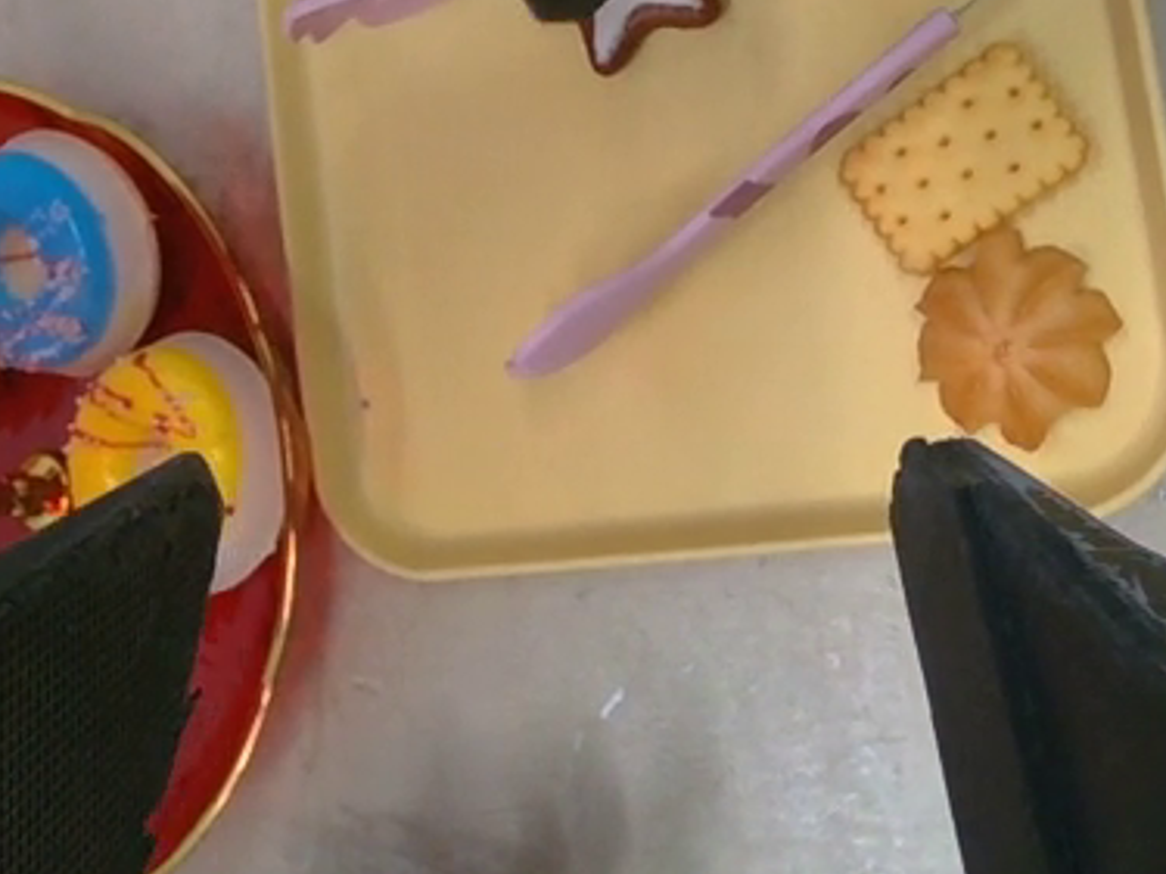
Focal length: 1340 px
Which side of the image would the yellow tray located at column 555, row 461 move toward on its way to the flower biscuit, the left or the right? Right
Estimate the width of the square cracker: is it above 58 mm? No
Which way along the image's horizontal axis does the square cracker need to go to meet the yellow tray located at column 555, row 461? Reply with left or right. Left
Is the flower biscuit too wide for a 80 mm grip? No
